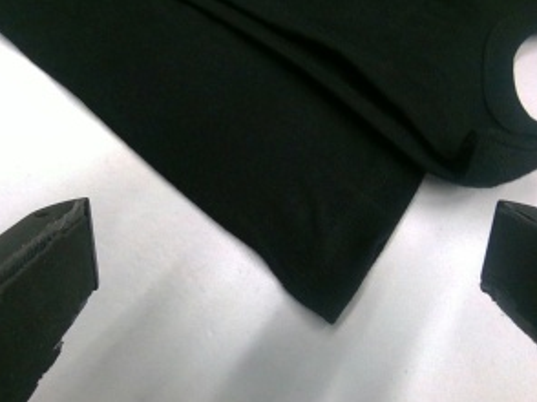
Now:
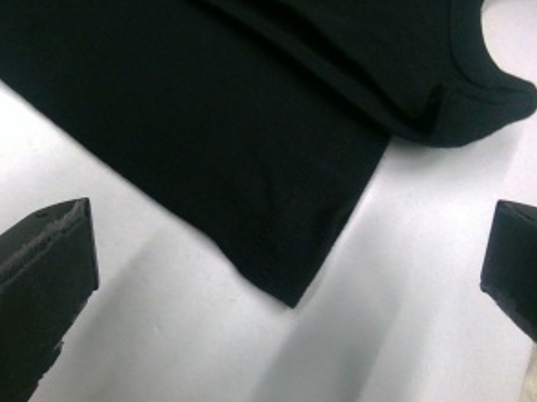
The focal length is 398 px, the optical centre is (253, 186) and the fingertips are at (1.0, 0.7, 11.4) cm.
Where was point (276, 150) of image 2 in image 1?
[320, 180]
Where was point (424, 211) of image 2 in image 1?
[454, 244]
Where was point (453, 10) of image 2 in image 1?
[487, 59]
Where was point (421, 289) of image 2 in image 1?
[449, 316]
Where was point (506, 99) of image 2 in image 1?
[536, 146]
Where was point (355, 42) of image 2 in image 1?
[395, 87]
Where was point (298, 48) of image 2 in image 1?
[343, 89]
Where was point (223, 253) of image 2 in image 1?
[272, 270]
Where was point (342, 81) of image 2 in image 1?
[382, 121]
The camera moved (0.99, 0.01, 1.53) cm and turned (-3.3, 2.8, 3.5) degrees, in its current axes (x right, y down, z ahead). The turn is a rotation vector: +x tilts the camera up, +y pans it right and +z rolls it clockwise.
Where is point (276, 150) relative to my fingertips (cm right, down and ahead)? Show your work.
In image 1: (320, 180)
Lens distortion: small
Without the rotation = (320, 180) rotated by (3.3, -2.8, -3.5) degrees = (299, 154)
Parallax in x = 299 - 276 = 23 px
Pixels from centre = 299 - 253 = 46 px
Depth = (focal length * move right - pixels from centre * move ahead) / parallax = (398 * 0.99 - 46 * 1.53) / 23 = (394.02 - 70.38) / 23 = 323.64 / 23 = 14.1 cm
Right of the camera = (x - centre x) * depth / focal length = (276 - 253) * 14.1 / 398 = 0.8 cm
Down from the camera = (y - centre y) * depth / focal length = (150 - 186) * 14.1 / 398 = -1.3 cm
Offset = (right, down, depth) - fingertips = (0.8, -1.3, 14.1) - (1.0, 0.7, 11.4) = (-0.2, -2.0, 2.7) cm
Between the fingers? no
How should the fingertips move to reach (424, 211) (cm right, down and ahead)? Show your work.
In image 1: (454, 244)
Lens distortion: small
Without the rotation = (454, 244) rotated by (3.3, -2.8, -3.5) degrees = (431, 208)
Parallax in x = 431 - 424 = 7 px, too small to triangulate
Depth ≈ 14.1 cm
Right of the camera = (x - centre x) * depth / focal length = (424 - 253) * 14.1 / 398 = 6.1 cm
Down from the camera = (y - centre y) * depth / focal length = (211 - 186) * 14.1 / 398 = 0.9 cm
Offset = (right, down, depth) - fingertips = (6.1, 0.9, 14.1) - (1.0, 0.7, 11.4) = (5.1, 0.2, 2.7) cm
Between the fingers? no
